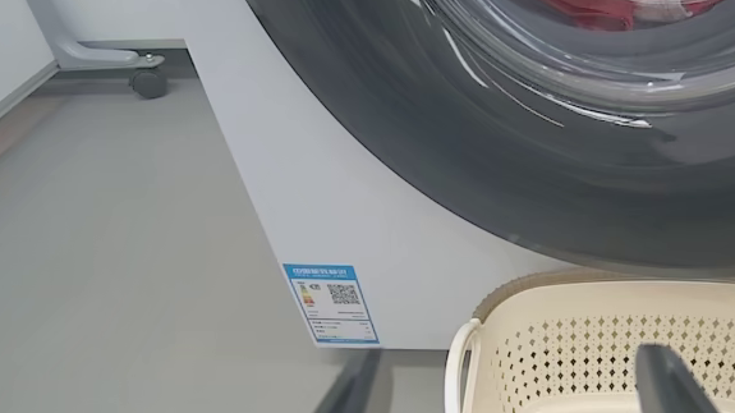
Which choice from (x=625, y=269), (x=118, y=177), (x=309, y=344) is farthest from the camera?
(x=118, y=177)

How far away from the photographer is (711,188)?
1.242ft

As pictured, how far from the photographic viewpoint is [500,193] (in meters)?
0.432

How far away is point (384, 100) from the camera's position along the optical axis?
43.3cm

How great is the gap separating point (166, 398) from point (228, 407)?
0.071 meters

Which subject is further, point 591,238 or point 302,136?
point 302,136

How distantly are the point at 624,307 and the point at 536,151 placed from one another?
0.597 ft

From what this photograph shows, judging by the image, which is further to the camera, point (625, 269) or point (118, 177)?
point (118, 177)

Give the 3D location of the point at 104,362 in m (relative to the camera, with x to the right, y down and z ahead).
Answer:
(-0.282, 0.173, 0.736)

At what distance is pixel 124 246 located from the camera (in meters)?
0.910

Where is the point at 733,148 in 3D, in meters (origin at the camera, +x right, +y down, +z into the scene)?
(0.231, -0.040, 0.370)

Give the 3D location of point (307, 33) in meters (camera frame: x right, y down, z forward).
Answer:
(-0.034, -0.106, 0.427)

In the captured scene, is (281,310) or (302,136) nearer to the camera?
(302,136)

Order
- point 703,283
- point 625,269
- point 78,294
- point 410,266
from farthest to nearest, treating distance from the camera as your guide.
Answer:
point 78,294 > point 410,266 > point 703,283 > point 625,269

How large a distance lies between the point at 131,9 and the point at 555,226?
3.179ft

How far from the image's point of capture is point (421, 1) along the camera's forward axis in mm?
418

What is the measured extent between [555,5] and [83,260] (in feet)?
2.318

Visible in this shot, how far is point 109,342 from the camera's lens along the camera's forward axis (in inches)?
30.03

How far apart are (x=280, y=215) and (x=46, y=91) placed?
0.933 m

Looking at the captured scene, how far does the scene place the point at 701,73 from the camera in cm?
38.7

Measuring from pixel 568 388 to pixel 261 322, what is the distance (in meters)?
0.358

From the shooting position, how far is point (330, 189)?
53.4 cm

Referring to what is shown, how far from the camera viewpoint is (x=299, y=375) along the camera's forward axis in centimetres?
66.3
